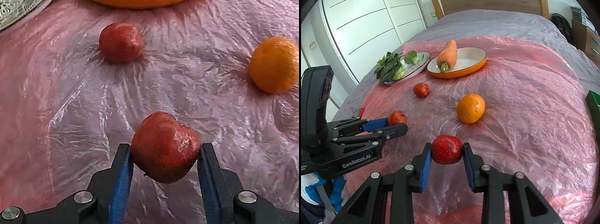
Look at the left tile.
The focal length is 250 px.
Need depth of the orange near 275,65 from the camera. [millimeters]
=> Approximately 163 mm.
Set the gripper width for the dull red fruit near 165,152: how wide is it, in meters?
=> That'd be about 0.032 m.
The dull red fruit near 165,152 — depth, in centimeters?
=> Approximately 10.5 cm.
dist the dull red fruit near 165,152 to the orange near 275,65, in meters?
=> I'd say 0.108 m.
